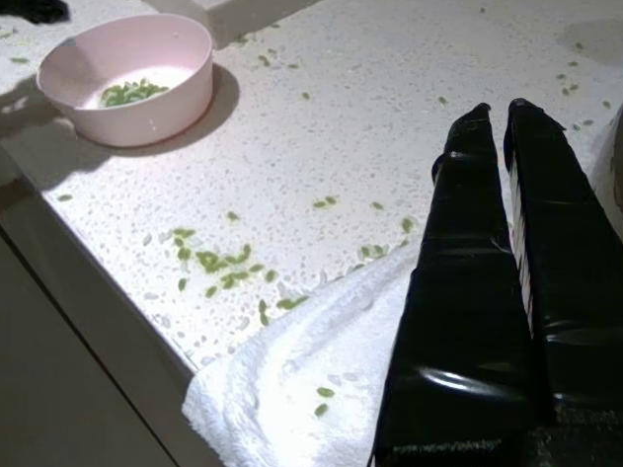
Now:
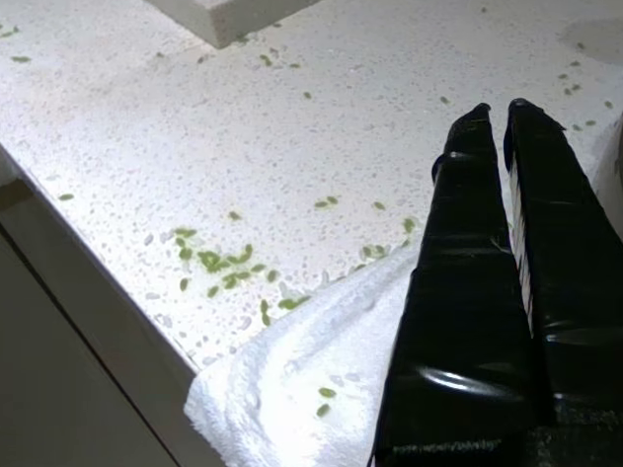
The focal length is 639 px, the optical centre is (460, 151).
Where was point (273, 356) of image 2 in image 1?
[272, 356]
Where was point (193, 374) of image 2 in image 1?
[191, 374]
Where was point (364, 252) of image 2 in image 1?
[363, 252]
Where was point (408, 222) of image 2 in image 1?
[406, 222]
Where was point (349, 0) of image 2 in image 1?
[347, 1]
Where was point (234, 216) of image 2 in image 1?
[232, 217]
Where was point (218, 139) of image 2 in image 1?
[217, 140]
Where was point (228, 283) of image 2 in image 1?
[226, 284]
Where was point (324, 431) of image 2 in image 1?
[322, 431]
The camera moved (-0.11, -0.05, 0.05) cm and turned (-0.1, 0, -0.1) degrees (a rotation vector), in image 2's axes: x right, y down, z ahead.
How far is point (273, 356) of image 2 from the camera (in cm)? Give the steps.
In image 1: (272, 356)
Lens distortion: small
Corrected for the turn = (272, 356) rotated by (0.1, 0, 0.1) degrees = (272, 354)
Disparity in y = 354 − 356 = -2 px, too small to triangulate
Depth ≈ 33.7 cm
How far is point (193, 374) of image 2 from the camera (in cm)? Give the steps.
In image 1: (191, 374)
Lens distortion: small
Corrected for the turn = (191, 374) rotated by (0.1, 0, 0.1) degrees = (191, 372)
Disparity in x = 191 − 193 = -2 px, too small to triangulate
Depth ≈ 34.0 cm
